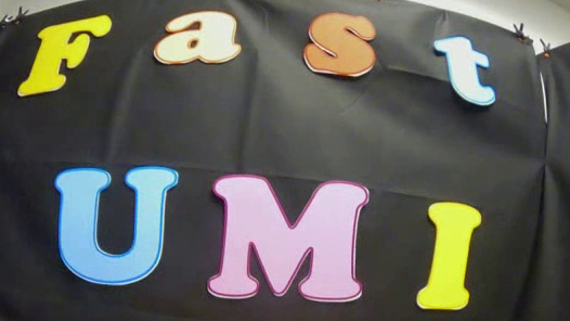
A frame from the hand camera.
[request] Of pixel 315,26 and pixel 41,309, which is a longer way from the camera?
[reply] Pixel 315,26.
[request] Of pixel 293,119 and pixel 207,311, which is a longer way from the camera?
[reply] Pixel 293,119.
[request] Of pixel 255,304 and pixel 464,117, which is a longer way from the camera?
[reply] Pixel 464,117.
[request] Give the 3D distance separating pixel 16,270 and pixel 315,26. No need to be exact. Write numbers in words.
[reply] One thousand one hundred five millimetres.
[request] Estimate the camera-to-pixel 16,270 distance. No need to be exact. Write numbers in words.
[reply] Seven hundred twelve millimetres.
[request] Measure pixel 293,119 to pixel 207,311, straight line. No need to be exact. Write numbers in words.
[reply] Five hundred forty-three millimetres.
